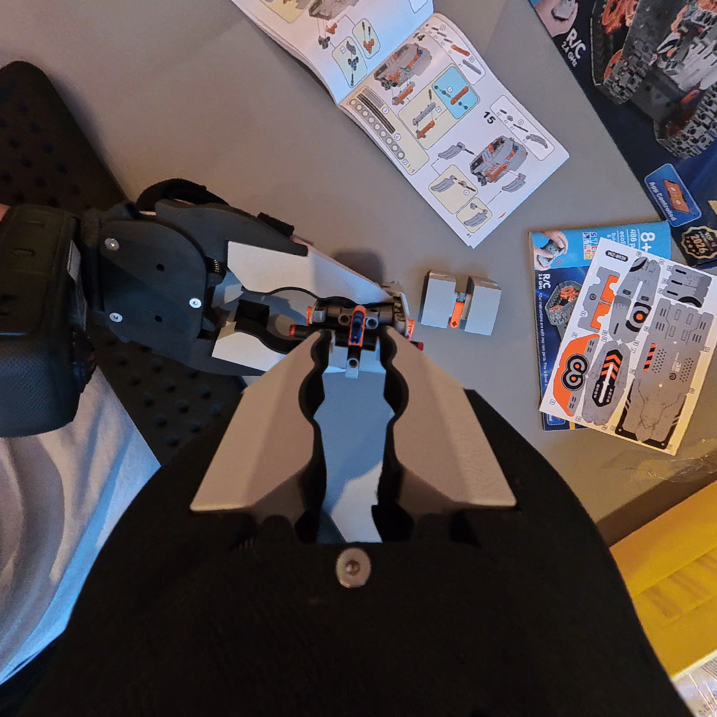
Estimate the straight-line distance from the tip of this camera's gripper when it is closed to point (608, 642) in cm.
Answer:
12.8

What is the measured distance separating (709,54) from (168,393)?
0.467 meters

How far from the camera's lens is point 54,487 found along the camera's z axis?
0.819 feet

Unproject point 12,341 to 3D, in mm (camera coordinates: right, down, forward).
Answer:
(-96, -5, 83)

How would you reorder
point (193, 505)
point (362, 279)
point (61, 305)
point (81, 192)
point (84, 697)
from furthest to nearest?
point (81, 192)
point (362, 279)
point (61, 305)
point (193, 505)
point (84, 697)

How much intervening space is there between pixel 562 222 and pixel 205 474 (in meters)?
0.347

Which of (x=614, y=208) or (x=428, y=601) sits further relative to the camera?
(x=614, y=208)

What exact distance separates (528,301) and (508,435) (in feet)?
0.809

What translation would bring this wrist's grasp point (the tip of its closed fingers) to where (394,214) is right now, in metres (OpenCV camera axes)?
(0.035, -0.123, 0.132)

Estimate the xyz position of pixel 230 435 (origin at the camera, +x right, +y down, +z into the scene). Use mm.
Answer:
(-34, 20, 80)

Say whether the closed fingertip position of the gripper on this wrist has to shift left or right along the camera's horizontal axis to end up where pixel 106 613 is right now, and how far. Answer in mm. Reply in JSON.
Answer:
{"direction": "left", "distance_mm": 39}

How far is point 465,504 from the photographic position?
64 millimetres

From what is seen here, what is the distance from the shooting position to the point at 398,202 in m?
0.285

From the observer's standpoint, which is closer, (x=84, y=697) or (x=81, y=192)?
(x=84, y=697)

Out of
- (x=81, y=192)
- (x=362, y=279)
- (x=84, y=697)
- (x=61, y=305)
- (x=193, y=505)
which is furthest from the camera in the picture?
(x=81, y=192)

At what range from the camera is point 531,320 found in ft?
0.927

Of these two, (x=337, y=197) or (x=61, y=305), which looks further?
(x=337, y=197)

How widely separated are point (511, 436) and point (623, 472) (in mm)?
300

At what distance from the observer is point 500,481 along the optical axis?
0.224ft

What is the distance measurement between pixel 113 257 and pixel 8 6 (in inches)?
15.45

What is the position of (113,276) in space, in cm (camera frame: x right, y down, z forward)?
(-12.3, -4.1, 15.0)

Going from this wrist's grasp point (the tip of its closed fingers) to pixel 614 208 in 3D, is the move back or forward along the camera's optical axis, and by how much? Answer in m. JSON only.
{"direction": "forward", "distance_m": 0.128}

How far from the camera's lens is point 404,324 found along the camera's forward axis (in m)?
0.175

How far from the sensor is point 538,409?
28.2cm

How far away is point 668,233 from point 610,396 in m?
0.157

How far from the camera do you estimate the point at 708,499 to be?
0.864ft

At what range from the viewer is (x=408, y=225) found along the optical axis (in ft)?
0.934
